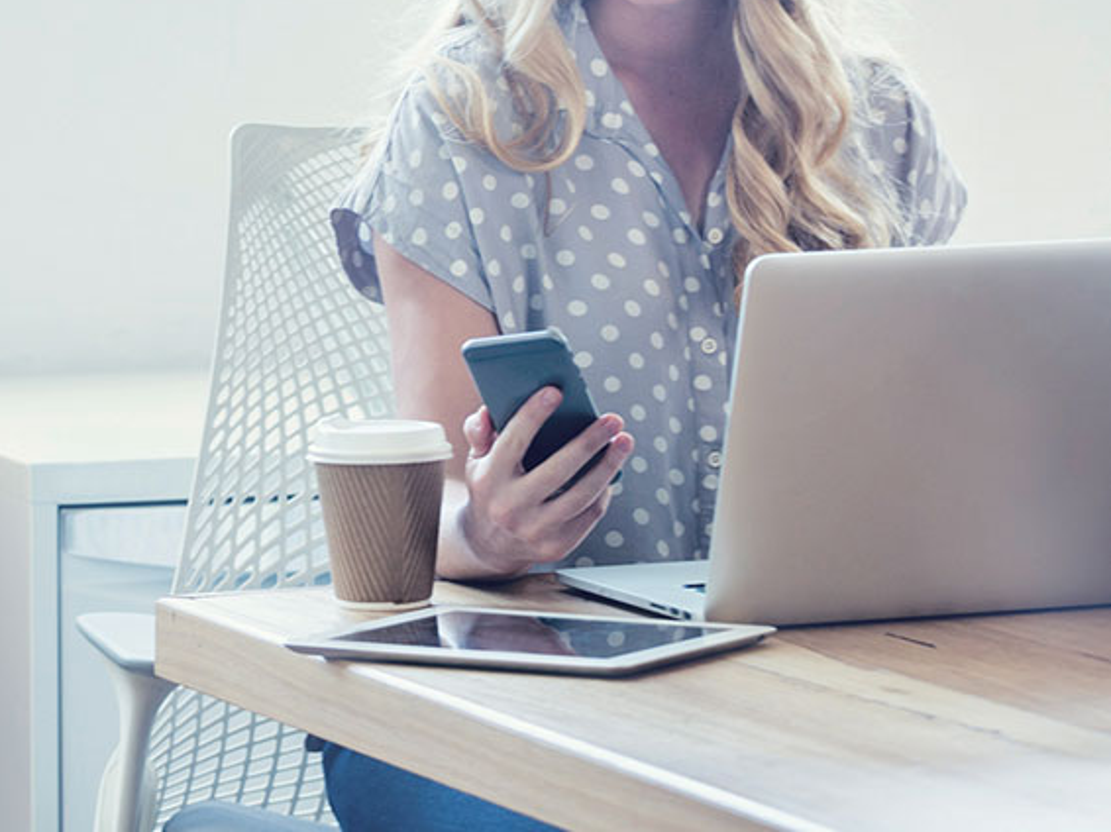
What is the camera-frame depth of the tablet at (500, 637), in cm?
370.9
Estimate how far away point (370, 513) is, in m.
3.811
